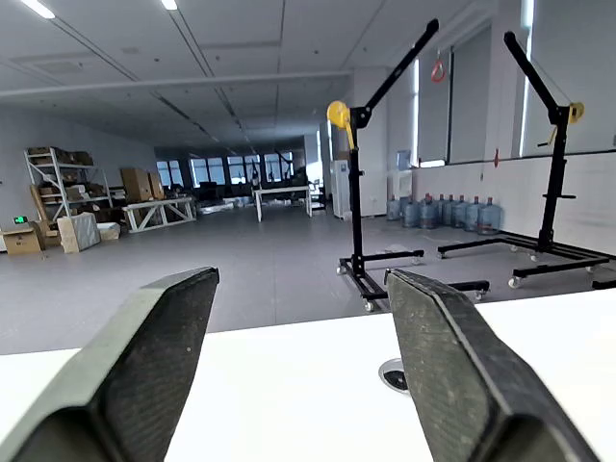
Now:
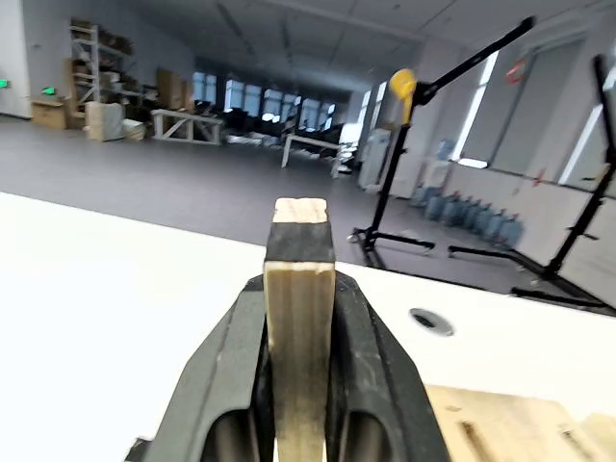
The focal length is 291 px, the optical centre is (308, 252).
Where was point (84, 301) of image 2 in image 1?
out of view
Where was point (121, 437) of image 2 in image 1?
out of view
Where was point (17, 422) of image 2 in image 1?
out of view
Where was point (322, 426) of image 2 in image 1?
out of view
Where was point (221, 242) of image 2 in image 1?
hidden
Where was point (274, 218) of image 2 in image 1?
moved
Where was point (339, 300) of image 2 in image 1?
on the gripper
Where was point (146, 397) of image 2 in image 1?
out of view
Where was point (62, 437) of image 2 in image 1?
out of view
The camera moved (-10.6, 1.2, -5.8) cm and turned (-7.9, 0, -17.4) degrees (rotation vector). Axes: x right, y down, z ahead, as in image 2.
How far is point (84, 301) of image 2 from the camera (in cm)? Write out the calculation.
Match in image 1: out of view, so can't triangulate
Depth by eye ≈ 29.5 cm
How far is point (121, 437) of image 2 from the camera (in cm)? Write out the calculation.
Match in image 1: out of view, so can't triangulate
Depth by eye ≈ 18.7 cm
